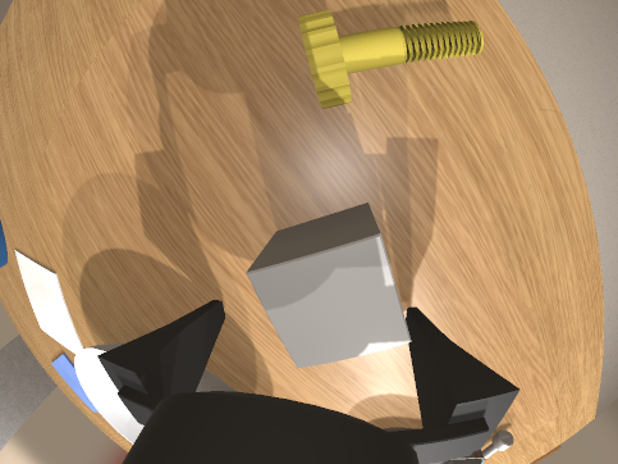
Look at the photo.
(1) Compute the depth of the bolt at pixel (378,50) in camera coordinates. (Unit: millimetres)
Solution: I'd say 79 millimetres.
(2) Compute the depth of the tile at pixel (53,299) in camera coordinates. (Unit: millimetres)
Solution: I'd say 190 millimetres.
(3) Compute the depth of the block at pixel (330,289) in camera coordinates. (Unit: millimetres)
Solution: I'd say 88 millimetres.
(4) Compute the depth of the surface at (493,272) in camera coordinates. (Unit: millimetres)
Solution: I'd say 126 millimetres.
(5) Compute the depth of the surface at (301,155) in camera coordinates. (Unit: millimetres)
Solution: I'd say 120 millimetres.
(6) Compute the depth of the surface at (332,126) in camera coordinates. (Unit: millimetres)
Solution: I'd say 114 millimetres.
